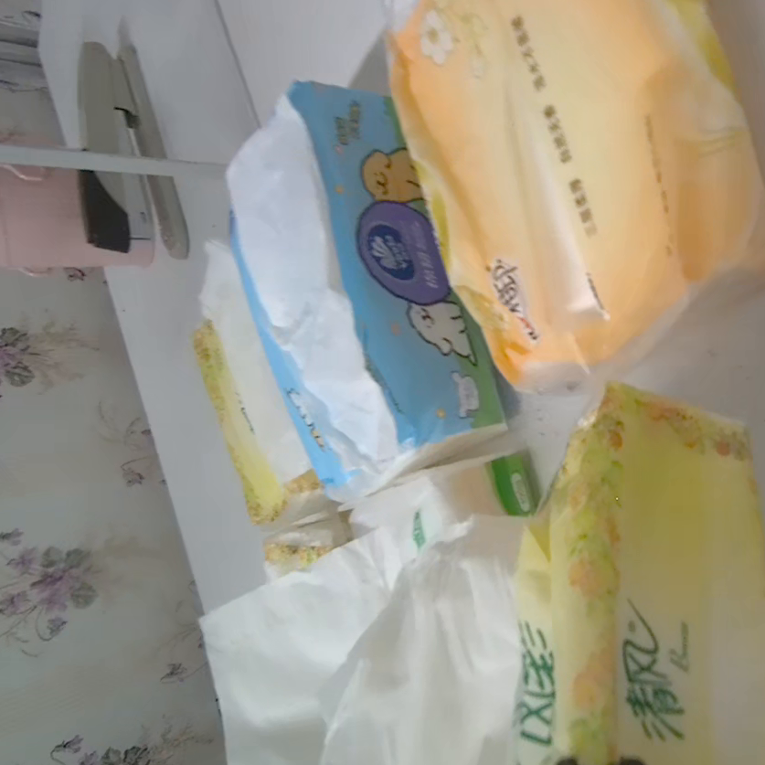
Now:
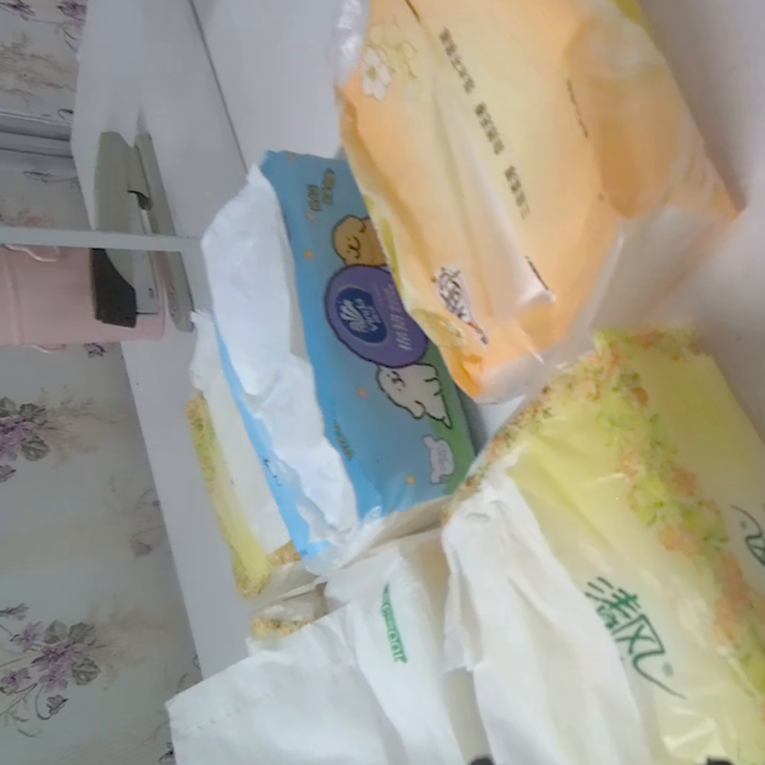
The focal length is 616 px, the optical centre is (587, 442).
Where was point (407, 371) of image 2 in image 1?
[435, 308]
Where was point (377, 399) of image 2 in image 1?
[409, 336]
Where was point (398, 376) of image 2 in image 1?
[427, 313]
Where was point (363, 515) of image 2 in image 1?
[399, 447]
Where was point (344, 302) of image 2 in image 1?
[374, 238]
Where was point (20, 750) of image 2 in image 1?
[24, 669]
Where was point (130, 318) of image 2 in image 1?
[123, 243]
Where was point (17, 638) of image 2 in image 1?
[14, 562]
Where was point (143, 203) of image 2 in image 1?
[131, 121]
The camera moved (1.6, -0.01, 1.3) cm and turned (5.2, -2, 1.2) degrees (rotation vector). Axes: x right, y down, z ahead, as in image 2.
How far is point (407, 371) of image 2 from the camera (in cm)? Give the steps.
Match in image 1: (435, 308)
Lens distortion: small, but non-square pixels can throw off triangulation
Depth ≈ 22.6 cm
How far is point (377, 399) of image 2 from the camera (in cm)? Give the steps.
Match in image 1: (409, 336)
Lens distortion: small
With the camera's turn undone = (409, 336) rotated by (-5.2, 2, -1.2) degrees = (432, 397)
Disparity in x = 432 - 377 = 55 px
Pixels from centre = 432 - 587 = -155 px
Depth = (focal length · move right - pixels from centre · move ahead) / disparity = (616 · 1.6 - (-155) · 1.3) / 55 = (985.6 - (-201.5)) / 55 = 1187.1 / 55 = 21.6 cm
